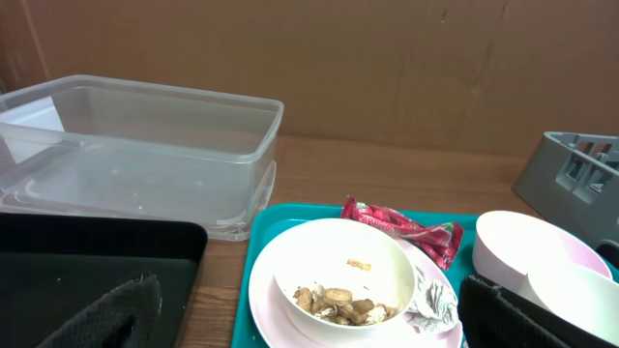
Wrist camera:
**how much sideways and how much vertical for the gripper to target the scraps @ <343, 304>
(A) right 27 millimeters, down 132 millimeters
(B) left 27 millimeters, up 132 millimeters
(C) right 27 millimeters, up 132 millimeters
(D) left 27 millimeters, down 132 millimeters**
(A) right 27 millimeters, down 132 millimeters

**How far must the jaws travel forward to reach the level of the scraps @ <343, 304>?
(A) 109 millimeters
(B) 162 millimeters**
(A) 109 millimeters

